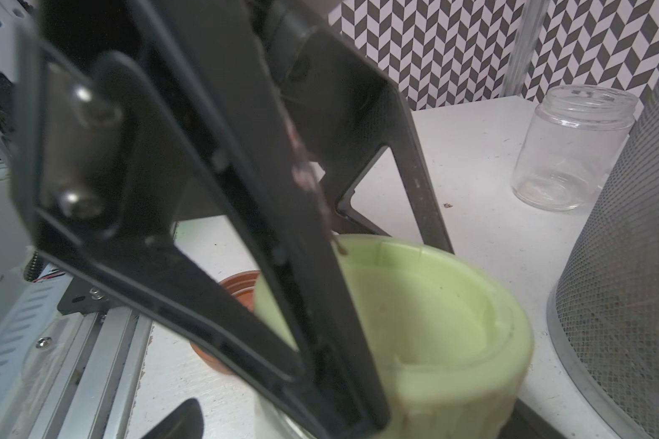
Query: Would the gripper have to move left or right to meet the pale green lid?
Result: right
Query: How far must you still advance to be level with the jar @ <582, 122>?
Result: approximately 24.0 centimeters
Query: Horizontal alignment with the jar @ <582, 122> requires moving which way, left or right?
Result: right
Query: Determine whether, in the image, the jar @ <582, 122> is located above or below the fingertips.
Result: above
